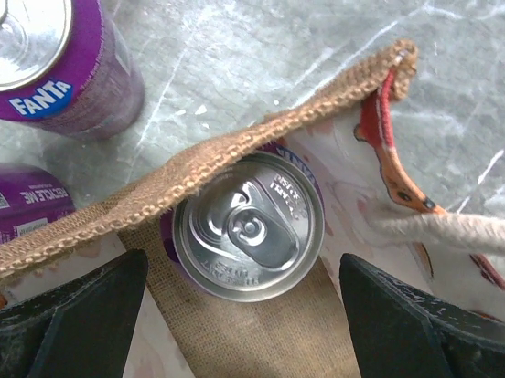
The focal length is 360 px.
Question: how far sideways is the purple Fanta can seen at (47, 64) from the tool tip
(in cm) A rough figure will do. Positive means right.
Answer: -7

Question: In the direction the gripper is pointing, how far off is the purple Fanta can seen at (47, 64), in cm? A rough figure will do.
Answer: 3

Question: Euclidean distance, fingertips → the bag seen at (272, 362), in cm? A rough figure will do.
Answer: 13

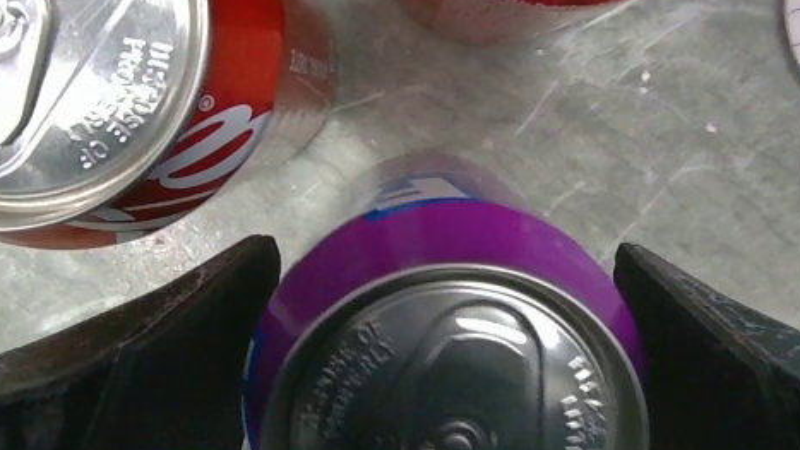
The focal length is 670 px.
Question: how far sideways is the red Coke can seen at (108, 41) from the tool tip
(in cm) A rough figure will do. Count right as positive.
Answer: -4

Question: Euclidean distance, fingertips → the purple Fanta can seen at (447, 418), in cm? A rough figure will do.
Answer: 6

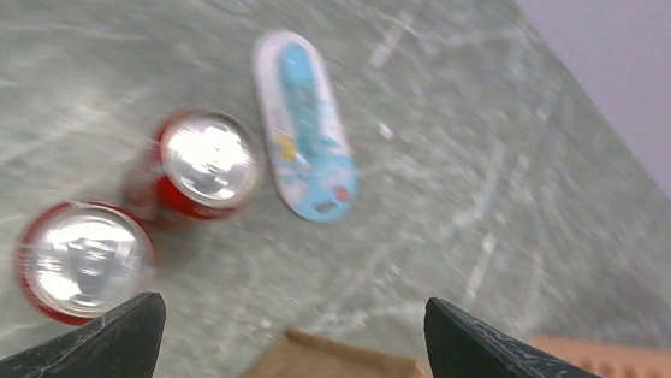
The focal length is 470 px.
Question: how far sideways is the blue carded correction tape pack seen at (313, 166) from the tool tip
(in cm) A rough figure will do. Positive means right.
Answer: +1

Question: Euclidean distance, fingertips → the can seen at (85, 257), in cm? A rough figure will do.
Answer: 13

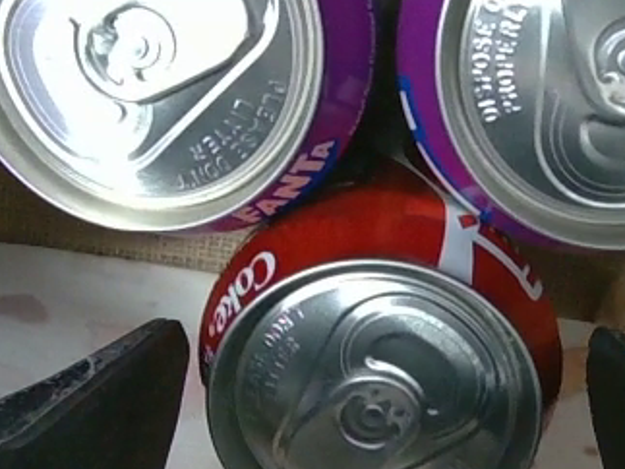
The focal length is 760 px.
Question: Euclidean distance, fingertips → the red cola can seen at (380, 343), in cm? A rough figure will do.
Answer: 3

